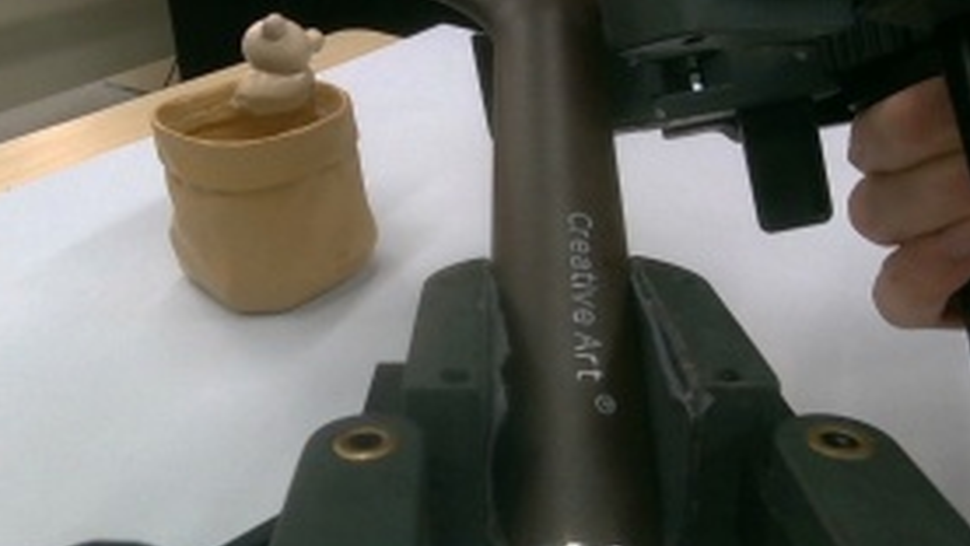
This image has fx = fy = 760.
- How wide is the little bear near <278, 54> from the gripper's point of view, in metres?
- Approximately 0.026 metres
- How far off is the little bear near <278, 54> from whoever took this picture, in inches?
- Approximately 12.0 inches
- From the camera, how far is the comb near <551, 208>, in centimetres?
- Approximately 8.7 centimetres
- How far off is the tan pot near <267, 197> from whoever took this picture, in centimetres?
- Approximately 28.3 centimetres
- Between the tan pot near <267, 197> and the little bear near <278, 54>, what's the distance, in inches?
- Approximately 2.5 inches
